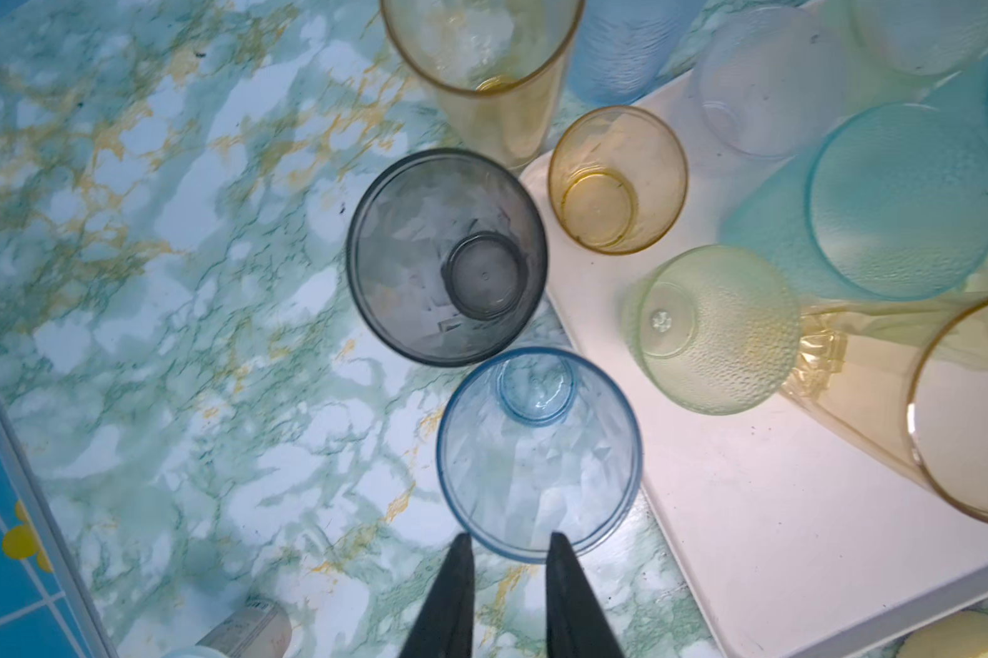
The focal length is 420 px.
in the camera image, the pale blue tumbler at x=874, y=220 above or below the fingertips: Above.
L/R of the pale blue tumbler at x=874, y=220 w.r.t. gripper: Right.
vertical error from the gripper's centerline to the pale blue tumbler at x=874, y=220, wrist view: Up by 4.0 centimeters.
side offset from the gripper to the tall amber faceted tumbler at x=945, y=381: Right by 16.9 centimeters.
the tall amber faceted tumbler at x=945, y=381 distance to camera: 16.1 centimeters.
